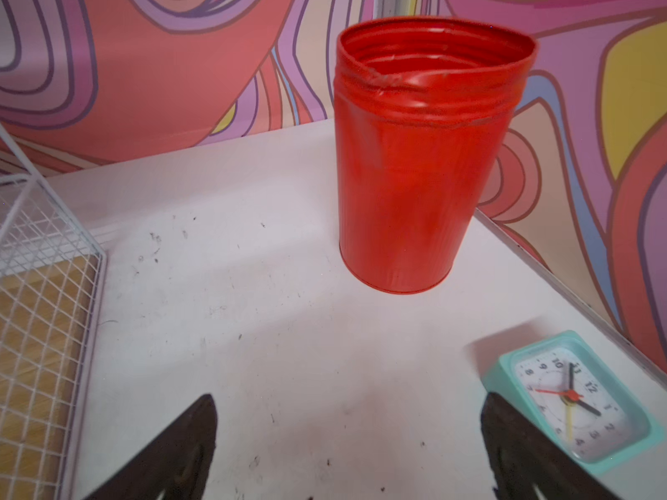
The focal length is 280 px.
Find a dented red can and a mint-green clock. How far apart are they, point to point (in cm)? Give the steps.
Dented red can: pixel (420, 164), depth ≈ 15.2 cm
Mint-green clock: pixel (577, 402), depth ≈ 15.2 cm
Offset across the image ≈ 14.8 cm
Depth offset = 15.2 − 15.2 = 0.0 cm
Distance = √(offset across the image² + depth offset²) = √(14.8² + 0.0²) = 14.8 cm
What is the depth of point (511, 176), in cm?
30.2
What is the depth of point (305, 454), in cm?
15.9
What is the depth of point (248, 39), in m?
0.37
